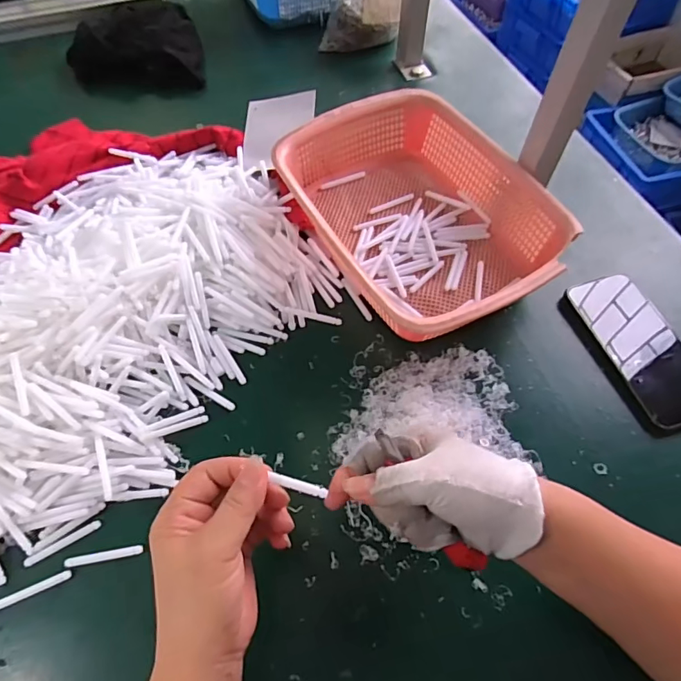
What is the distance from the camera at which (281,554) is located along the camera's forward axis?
1.221ft

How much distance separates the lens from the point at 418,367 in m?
0.451

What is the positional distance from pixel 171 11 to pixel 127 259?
1.577 feet

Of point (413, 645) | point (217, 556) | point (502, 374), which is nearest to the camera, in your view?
point (217, 556)

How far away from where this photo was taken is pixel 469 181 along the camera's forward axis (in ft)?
1.779

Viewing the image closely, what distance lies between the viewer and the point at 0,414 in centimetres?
39.6

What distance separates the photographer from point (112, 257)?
46.3cm

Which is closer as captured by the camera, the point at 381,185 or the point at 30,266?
the point at 30,266

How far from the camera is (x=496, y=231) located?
1.747ft

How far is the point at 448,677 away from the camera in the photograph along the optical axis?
33.5 centimetres

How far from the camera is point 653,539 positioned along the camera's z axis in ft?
0.975

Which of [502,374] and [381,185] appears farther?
[381,185]

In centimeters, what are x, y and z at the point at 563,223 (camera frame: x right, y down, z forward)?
(21.4, -11.3, 45.5)

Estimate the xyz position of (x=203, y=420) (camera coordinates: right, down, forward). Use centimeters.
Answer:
(-12.4, 7.3, 43.0)

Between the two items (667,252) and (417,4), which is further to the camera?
(417,4)

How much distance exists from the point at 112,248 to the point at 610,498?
0.504 meters

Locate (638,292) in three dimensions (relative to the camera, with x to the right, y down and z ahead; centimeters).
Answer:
(30.8, -4.9, 48.8)

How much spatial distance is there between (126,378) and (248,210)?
0.217 meters

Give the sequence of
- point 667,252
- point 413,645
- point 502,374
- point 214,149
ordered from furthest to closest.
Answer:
point 214,149 → point 667,252 → point 502,374 → point 413,645

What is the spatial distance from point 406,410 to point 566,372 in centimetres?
16.5

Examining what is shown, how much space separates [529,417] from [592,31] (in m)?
0.324

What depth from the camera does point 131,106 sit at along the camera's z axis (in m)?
0.694

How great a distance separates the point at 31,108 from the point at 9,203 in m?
0.436
